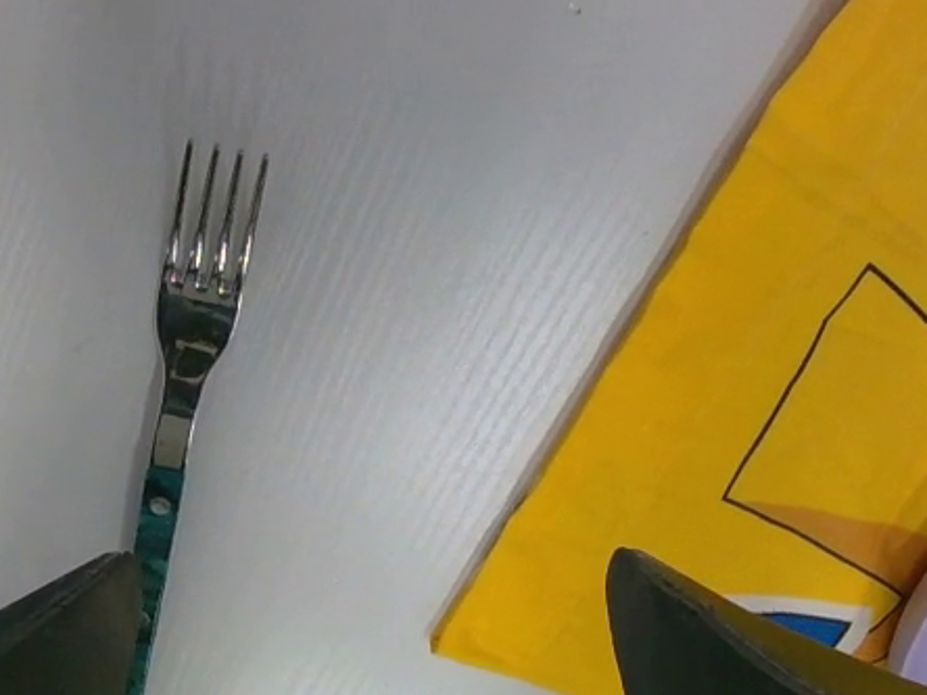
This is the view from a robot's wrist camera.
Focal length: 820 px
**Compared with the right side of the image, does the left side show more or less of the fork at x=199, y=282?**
More.

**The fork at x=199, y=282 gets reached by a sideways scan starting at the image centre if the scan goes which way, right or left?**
Left.

